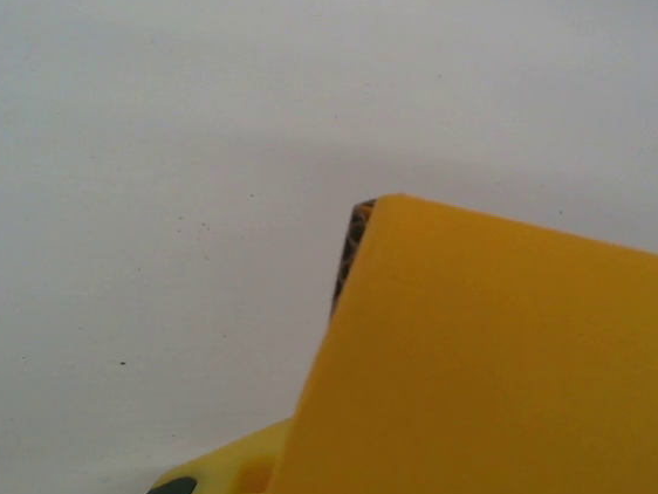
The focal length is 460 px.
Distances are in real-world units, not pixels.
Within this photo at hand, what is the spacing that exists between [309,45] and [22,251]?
0.18 metres

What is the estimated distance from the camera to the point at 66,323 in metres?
0.17

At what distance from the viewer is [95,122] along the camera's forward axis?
0.680ft

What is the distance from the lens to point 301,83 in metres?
0.25

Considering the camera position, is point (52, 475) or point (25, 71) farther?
point (25, 71)

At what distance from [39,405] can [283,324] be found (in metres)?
0.09

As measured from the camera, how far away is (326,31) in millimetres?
273

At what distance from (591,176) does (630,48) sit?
0.15m

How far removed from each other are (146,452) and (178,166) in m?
0.12

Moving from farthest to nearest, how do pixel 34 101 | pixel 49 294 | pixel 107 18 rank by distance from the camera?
pixel 107 18 → pixel 34 101 → pixel 49 294

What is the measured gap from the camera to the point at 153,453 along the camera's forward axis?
0.16 metres

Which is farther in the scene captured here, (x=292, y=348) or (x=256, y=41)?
(x=256, y=41)

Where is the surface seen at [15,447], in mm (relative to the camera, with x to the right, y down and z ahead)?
(-103, 66, 150)

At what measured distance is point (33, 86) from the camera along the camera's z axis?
0.21 m

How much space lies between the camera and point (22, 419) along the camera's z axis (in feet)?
0.51

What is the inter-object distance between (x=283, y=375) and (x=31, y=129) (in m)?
0.15

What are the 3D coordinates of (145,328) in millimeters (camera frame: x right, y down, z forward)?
(-71, 32, 177)

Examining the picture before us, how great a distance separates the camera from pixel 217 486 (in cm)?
6.2

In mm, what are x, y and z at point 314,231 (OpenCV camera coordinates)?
(-7, -7, 217)

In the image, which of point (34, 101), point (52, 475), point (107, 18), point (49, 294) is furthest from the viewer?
point (107, 18)

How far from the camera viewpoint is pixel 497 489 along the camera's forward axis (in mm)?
47

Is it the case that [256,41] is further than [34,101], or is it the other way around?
[256,41]

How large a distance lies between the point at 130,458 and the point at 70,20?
203mm
